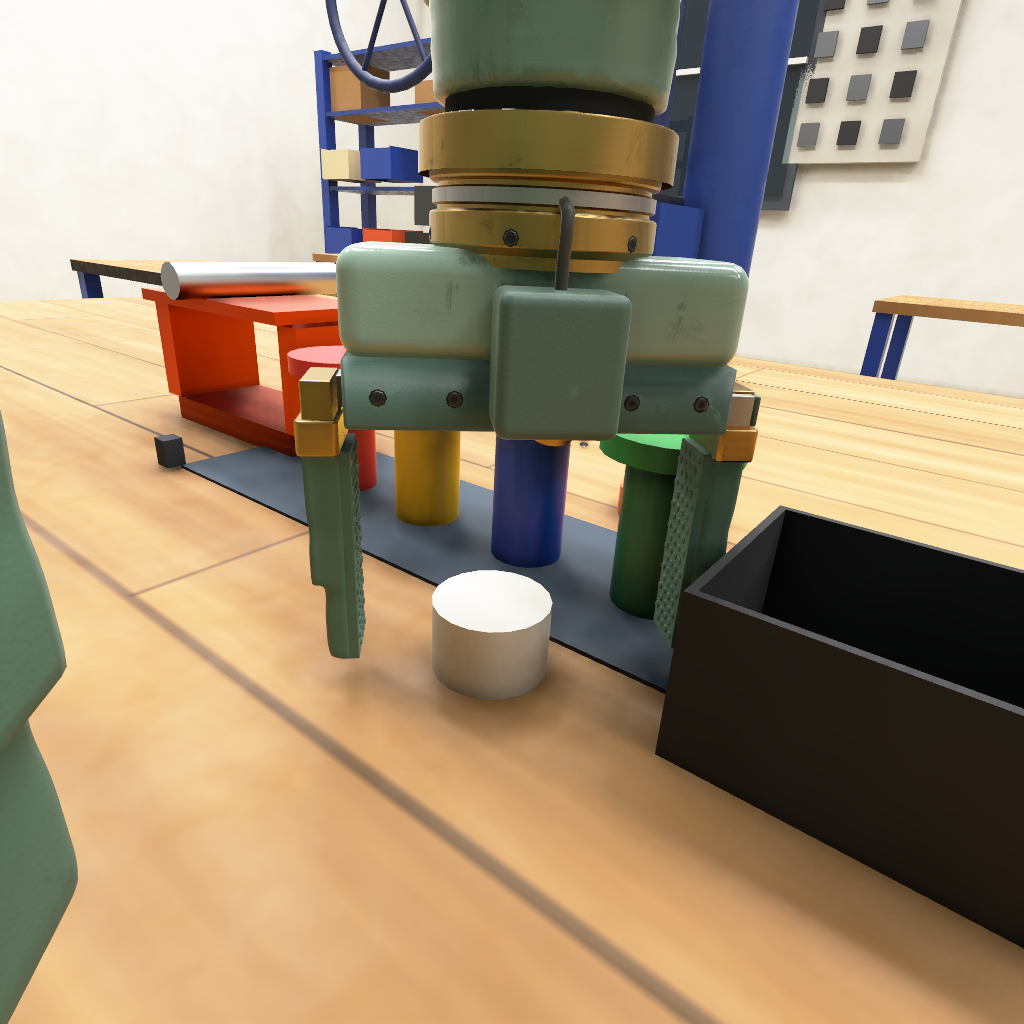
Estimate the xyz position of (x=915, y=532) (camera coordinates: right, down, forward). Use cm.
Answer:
(24.2, 1.2, 38.9)

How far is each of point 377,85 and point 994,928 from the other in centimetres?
303.1

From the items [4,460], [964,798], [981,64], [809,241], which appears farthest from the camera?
[809,241]

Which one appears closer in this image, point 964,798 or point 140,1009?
point 140,1009

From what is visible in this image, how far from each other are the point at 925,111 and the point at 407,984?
627.2 cm

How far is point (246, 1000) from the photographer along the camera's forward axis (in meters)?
0.136

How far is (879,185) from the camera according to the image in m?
5.098

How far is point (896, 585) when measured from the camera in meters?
0.231

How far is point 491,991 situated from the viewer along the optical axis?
14.1 cm

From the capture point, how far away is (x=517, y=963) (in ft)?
0.480

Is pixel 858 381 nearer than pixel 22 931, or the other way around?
pixel 22 931

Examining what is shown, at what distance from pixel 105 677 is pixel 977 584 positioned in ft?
0.985

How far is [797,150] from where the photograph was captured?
528.4 cm

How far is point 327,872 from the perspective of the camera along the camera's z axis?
6.47 inches

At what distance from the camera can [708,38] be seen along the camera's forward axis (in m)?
2.125

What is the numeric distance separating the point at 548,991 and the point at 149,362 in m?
0.764

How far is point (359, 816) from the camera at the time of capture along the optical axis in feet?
0.592

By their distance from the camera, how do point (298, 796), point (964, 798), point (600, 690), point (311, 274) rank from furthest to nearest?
point (311, 274) > point (600, 690) > point (298, 796) > point (964, 798)

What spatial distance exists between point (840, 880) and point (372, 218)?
6778 mm

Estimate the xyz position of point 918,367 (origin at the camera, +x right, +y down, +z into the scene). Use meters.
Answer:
(3.303, -1.174, 5.278)

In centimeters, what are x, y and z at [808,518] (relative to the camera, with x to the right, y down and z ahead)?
(11.1, 0.2, 24.4)

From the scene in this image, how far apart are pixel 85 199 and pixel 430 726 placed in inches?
259.61
